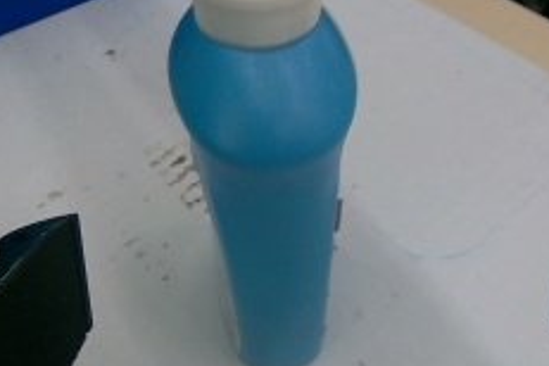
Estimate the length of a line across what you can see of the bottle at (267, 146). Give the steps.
Actual size ≈ 3.9 cm
Edges: (191, 146), (341, 146)
Size in the image = 341 − 191 = 150 px
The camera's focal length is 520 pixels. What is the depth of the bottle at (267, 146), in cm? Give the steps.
Distance = focal length × actual size / size in the image = 520 × 3.9 / 150 = 13.5 cm
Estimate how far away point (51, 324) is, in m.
0.083
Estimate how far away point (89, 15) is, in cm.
44.8
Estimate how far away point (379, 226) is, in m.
0.304
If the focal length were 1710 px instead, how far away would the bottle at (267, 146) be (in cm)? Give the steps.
Distance = focal length × actual size / size in the image = 1710 × 3.9 / 150 = 44.5 cm
